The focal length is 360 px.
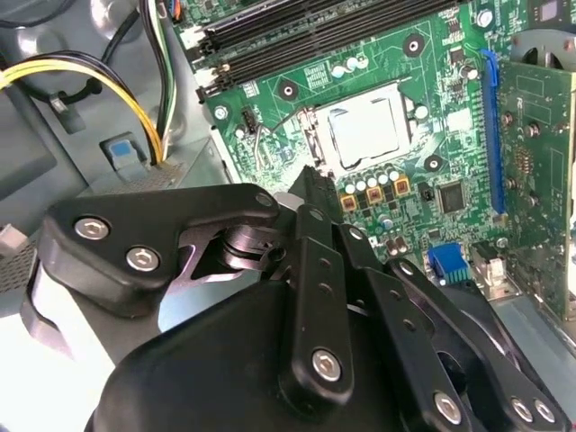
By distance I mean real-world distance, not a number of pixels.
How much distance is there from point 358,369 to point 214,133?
0.20 m

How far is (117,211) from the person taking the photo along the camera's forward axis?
81mm

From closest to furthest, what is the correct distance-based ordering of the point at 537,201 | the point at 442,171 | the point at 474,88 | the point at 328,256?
the point at 328,256 → the point at 537,201 → the point at 474,88 → the point at 442,171

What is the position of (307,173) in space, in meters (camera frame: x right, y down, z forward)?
(0.009, -0.018, 0.157)

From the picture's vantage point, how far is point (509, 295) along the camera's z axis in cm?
23.7

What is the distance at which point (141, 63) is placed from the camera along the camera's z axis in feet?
0.71

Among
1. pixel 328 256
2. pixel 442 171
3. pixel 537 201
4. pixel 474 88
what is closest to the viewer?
pixel 328 256

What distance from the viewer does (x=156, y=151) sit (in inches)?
8.51

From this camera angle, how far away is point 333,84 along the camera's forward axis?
0.696ft

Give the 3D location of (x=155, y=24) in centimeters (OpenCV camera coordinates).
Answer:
(-7.2, -10.3, 19.2)

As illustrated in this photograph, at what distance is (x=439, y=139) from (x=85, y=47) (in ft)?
0.74

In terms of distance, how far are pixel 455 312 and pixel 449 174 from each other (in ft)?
0.51

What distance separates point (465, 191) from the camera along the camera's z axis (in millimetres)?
245

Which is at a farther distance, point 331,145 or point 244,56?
point 331,145

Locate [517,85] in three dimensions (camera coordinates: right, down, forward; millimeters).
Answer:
(117, -65, 179)

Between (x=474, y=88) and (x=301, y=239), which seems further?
(x=474, y=88)

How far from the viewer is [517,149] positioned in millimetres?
196

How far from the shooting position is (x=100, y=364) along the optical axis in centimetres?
6.5

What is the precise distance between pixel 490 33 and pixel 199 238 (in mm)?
202

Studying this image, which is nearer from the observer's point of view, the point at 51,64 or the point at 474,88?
the point at 51,64

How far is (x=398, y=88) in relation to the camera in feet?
0.69

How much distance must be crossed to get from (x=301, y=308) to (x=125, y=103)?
21.0cm

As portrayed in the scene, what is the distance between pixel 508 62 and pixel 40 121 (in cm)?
28.3
